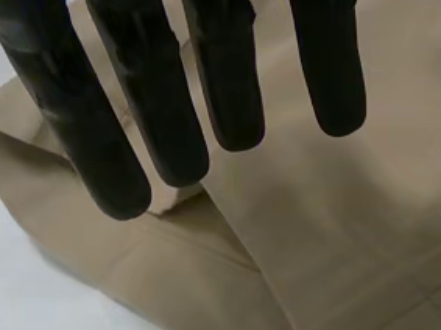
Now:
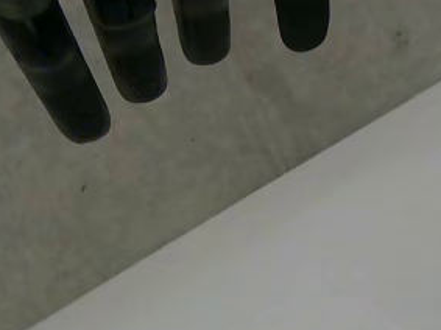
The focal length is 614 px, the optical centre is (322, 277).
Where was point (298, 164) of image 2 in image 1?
out of view
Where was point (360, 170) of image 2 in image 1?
out of view
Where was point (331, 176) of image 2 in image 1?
out of view
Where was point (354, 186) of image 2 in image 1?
out of view
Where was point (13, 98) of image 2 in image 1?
out of view
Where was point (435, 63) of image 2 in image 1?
out of view
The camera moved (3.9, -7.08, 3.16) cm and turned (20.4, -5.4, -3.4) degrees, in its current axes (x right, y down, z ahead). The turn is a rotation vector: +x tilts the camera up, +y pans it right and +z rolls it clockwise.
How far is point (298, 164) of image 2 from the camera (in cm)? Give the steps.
In image 1: out of view, so can't triangulate
Depth ~ 74.9 cm
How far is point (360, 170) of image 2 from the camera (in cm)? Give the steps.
In image 1: out of view, so can't triangulate
Depth ~ 64.4 cm
